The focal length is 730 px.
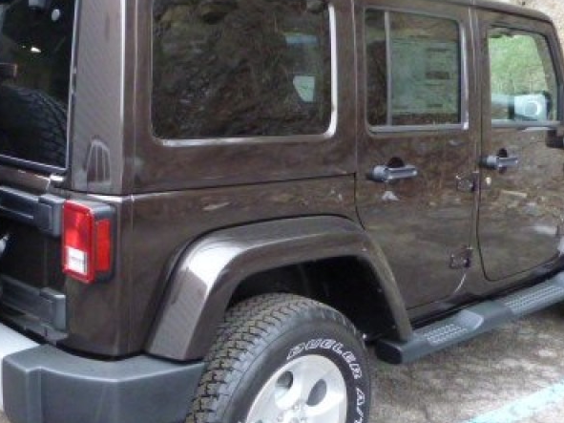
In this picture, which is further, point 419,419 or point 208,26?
point 419,419

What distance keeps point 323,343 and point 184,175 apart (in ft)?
2.45

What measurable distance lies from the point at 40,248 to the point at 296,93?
3.35 feet

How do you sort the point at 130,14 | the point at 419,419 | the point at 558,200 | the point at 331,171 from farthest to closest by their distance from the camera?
the point at 558,200
the point at 419,419
the point at 331,171
the point at 130,14

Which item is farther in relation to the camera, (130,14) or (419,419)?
(419,419)

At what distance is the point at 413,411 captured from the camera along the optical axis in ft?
11.3

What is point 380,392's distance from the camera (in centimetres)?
359

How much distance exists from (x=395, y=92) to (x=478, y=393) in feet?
5.30

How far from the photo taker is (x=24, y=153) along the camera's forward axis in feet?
7.85

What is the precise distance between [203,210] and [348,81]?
81cm

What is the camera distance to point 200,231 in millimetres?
2287

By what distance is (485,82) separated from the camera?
338 centimetres

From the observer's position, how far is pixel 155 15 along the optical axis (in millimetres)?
2159

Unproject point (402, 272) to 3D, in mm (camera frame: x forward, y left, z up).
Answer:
(3051, -495, -252)

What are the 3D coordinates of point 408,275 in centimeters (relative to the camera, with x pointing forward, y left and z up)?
(309, -53, -27)

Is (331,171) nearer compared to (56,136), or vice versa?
(56,136)

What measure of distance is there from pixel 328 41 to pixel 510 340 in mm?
2480

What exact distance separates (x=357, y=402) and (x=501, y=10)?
79.2 inches

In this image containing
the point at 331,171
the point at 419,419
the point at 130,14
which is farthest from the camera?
the point at 419,419

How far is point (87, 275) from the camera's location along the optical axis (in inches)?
82.9

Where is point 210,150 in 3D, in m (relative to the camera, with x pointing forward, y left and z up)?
(2.30, 0.23, 0.19)

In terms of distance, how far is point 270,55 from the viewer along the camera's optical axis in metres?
2.48

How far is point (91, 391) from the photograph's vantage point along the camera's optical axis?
209 centimetres
